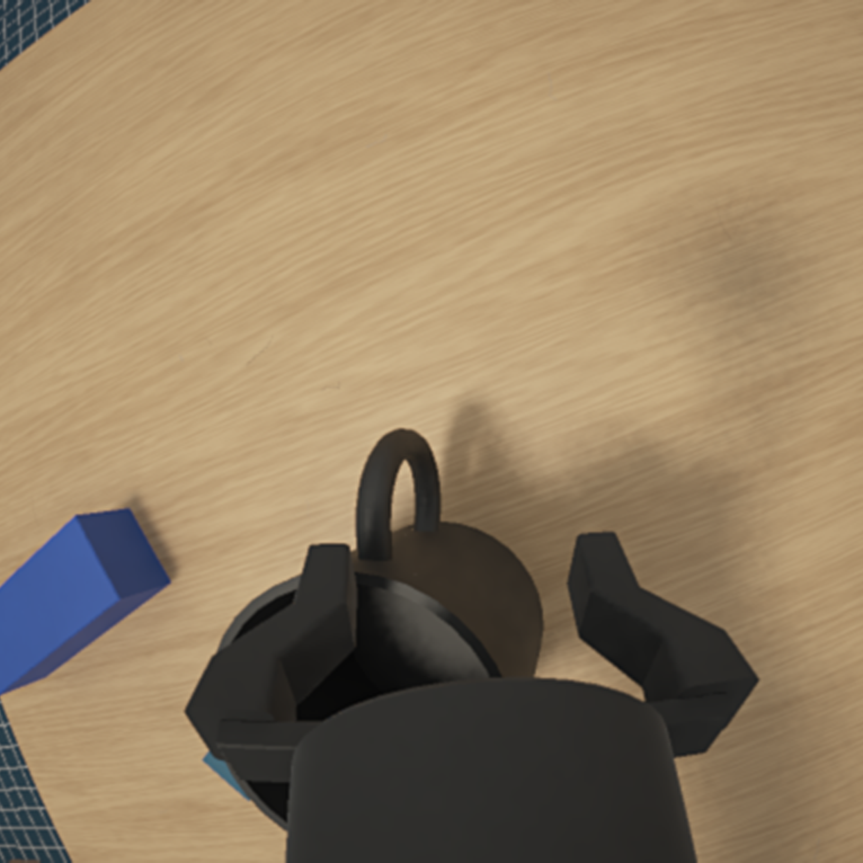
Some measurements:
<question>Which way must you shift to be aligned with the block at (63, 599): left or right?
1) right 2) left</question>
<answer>2) left</answer>
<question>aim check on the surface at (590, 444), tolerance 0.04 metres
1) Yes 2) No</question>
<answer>2) No</answer>
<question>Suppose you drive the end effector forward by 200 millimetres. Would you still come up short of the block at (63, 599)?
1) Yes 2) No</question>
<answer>2) No</answer>
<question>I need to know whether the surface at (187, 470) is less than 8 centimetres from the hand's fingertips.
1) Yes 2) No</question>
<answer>2) No</answer>
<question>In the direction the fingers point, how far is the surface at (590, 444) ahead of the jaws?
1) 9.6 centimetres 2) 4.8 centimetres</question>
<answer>1) 9.6 centimetres</answer>
